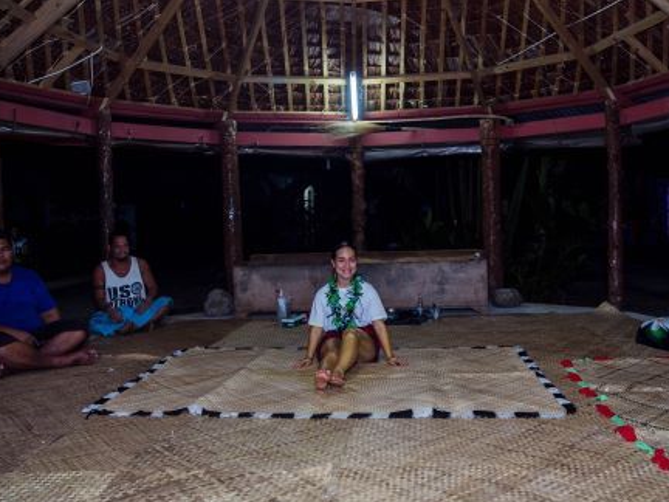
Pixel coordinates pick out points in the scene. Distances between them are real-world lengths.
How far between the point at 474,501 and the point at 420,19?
706cm

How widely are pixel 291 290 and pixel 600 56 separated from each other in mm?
4885

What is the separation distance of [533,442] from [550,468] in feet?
1.10

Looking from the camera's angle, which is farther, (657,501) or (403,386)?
(403,386)

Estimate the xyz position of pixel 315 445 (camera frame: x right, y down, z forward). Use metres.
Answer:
(-0.10, 1.05, 3.26)

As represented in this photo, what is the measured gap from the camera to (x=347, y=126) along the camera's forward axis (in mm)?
6145

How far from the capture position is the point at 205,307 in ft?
26.1

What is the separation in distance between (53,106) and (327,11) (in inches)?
146

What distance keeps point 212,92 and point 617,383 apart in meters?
6.80

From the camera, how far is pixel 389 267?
7.30 m

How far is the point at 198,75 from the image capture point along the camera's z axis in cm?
828

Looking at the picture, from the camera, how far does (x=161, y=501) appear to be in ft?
8.85

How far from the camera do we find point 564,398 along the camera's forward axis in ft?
12.4

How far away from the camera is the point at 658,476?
2662 mm

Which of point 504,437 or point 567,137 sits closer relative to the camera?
point 504,437

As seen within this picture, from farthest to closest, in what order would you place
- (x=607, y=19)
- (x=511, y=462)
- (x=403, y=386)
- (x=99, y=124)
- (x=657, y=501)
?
(x=99, y=124)
(x=607, y=19)
(x=403, y=386)
(x=511, y=462)
(x=657, y=501)

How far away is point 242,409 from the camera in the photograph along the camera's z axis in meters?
3.88

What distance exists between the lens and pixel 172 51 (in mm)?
8106

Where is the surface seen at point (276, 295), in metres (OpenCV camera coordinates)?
(-0.71, 0.55, 7.51)

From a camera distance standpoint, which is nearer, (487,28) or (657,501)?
(657,501)

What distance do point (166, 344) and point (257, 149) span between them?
3.95 meters

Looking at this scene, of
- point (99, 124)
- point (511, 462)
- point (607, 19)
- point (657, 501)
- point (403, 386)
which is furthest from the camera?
point (99, 124)

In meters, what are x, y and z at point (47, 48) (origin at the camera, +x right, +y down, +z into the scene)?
(-3.13, -2.22, 6.81)
